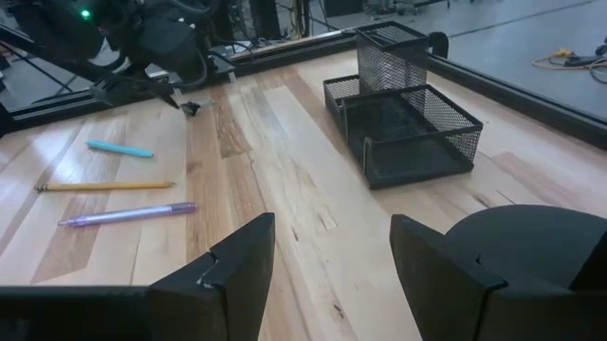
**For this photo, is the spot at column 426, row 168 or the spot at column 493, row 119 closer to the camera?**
spot at column 426, row 168

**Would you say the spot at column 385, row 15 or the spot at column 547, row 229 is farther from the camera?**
spot at column 385, row 15

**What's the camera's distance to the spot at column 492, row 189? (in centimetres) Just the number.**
27.5

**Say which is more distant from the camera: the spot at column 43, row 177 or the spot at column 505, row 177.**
spot at column 43, row 177

